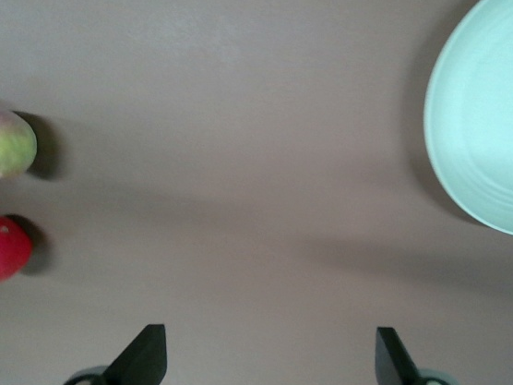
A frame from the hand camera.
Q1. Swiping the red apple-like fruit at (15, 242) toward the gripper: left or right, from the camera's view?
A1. Right.

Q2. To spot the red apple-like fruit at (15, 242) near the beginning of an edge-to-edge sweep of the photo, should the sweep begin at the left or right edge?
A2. Left.

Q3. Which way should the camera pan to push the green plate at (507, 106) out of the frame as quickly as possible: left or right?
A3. Left.

